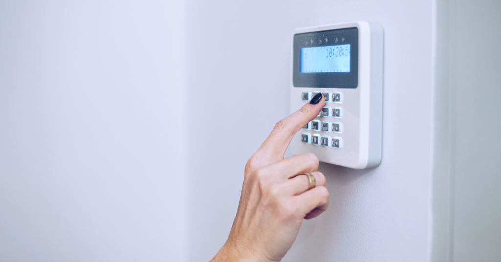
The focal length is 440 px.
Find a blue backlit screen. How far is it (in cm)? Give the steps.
Position in the image: (326, 59)
Opposite edges: (300, 60), (351, 57)
Apparent size = sqrt((351 - 300)^2 + (60 - 57)^2) = 51 px
True size: about 5.5 cm
Distance = focal length * true size / apparent size = 440 * 5.5 / 51 = 47.5 cm
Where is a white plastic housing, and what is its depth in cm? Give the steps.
Position in the image: (352, 105)
Opposite edges: (341, 165), (366, 22)
Apparent size = sqrt((366 - 341)^2 + (165 - 22)^2) = 145 px
True size: about 14.8 cm
Distance = focal length * true size / apparent size = 440 * 14.8 / 145 = 44.9 cm
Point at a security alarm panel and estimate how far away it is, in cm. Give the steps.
Position in the image: (342, 92)
Opposite edges: (336, 25), (344, 165)
Apparent size = sqrt((344 - 336)^2 + (165 - 25)^2) = 140 px
True size: about 14.7 cm
Distance = focal length * true size / apparent size = 440 * 14.7 / 140 = 46.2 cm
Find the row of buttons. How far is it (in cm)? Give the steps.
Position in the image: (322, 140)
Opposite edges: (301, 137), (342, 143)
Apparent size = sqrt((342 - 301)^2 + (143 - 137)^2) = 41 px
True size: about 4.6 cm
Distance = focal length * true size / apparent size = 440 * 4.6 / 41 = 49.4 cm
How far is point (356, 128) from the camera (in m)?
0.448
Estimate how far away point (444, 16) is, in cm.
41.8
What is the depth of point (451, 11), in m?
0.422
